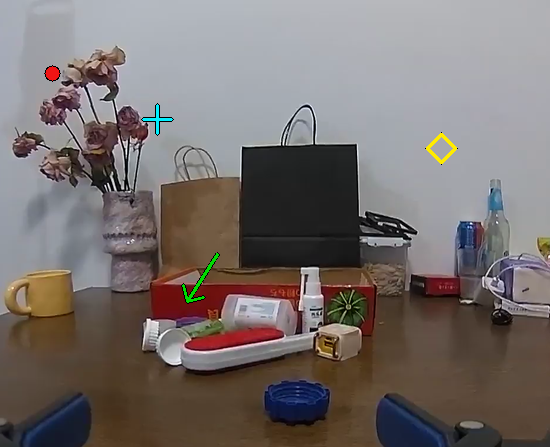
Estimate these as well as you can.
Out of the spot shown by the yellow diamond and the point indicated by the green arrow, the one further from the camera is the spot shown by the yellow diamond.
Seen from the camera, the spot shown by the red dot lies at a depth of 113.3 cm.
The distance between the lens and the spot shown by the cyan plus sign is 108.8 cm.
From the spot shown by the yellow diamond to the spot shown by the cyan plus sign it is 70.7 cm.
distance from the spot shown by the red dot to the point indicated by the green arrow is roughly 93.3 cm
